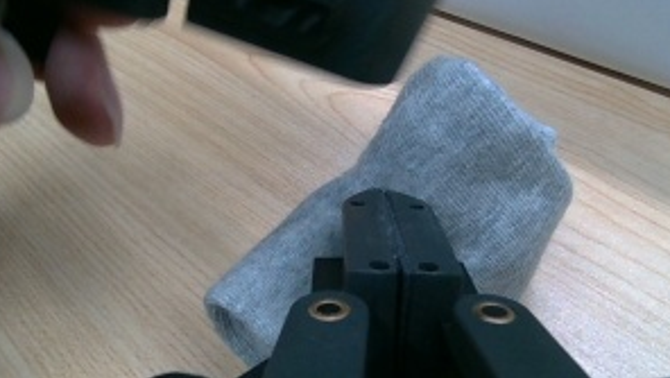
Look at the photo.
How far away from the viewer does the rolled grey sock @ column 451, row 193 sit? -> 9.5 centimeters
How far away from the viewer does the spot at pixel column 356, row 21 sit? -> 7.7 centimeters
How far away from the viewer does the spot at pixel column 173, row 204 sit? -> 15.6 centimeters
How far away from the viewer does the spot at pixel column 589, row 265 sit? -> 12.5 centimeters
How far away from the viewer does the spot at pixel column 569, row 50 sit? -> 17.4 centimeters
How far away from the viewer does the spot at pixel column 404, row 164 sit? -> 9.6 centimeters
